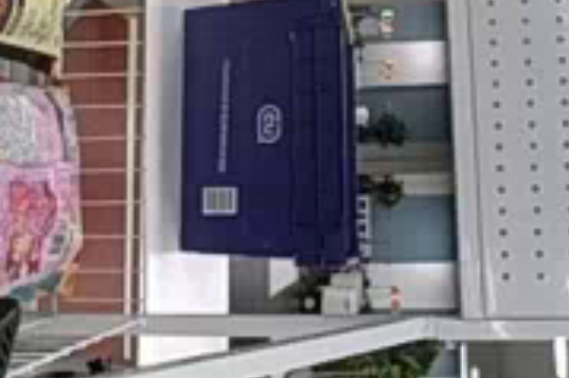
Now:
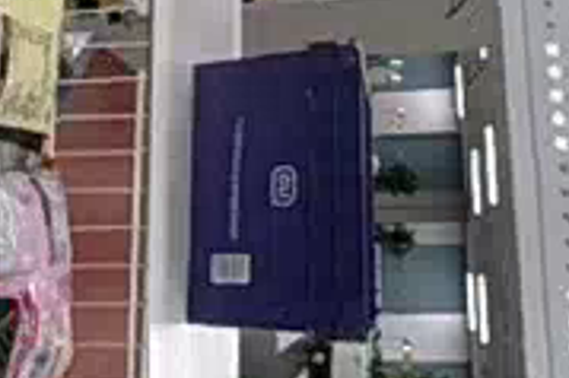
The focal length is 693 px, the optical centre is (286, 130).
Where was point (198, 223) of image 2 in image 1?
[189, 160]
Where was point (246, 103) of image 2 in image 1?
[232, 45]
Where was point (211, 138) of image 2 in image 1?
[201, 79]
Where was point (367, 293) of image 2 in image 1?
[347, 227]
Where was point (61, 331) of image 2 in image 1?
[74, 220]
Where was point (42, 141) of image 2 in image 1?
[52, 64]
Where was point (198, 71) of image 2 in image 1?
[188, 15]
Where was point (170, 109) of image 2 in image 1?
[162, 51]
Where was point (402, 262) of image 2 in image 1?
[390, 211]
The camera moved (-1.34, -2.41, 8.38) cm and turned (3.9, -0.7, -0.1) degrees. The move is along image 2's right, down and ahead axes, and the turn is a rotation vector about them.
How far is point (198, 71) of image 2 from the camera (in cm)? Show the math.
Same point in image 1: (188, 15)
Lens distortion: small
With the camera's turn undone = (188, 15) rotated by (-3.9, 0.7, 0.1) degrees = (198, 63)
Shift in y = 63 - 71 = -8 px, too small to triangulate
Depth ≈ 134.4 cm
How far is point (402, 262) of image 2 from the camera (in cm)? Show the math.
Same point in image 1: (390, 211)
Lens distortion: small
With the camera's turn undone = (390, 211) rotated by (-3.9, 0.7, 0.1) degrees = (400, 260)
Shift in x = 400 - 402 = -2 px, too small to triangulate
Depth ≈ 903.8 cm
